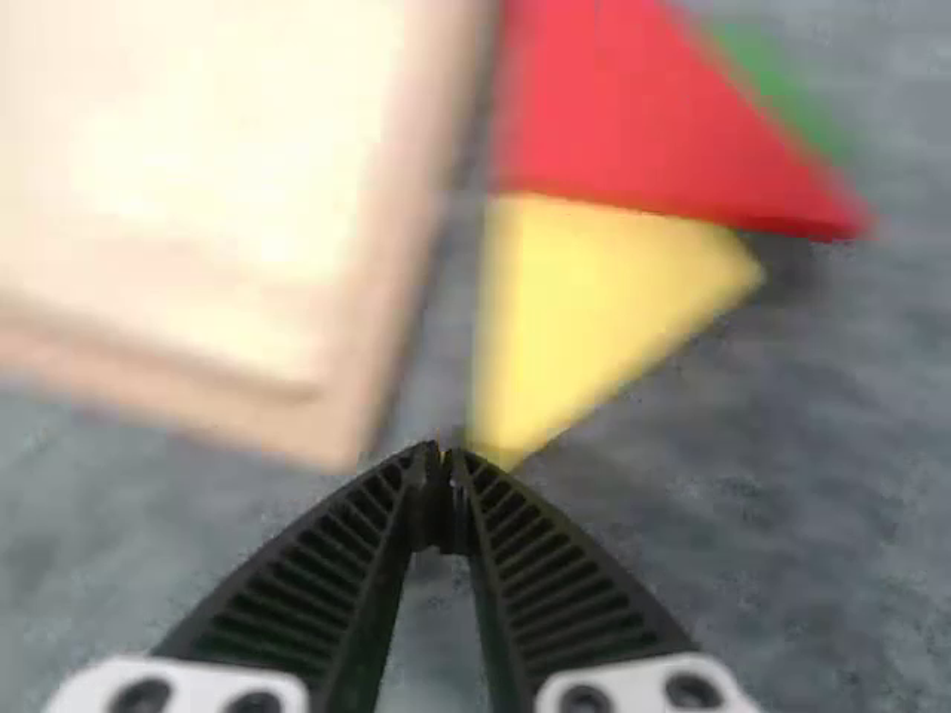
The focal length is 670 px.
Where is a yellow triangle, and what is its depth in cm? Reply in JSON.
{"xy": [580, 314], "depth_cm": 15.4}
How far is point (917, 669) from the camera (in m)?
0.143
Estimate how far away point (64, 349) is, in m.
0.147
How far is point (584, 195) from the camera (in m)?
0.152
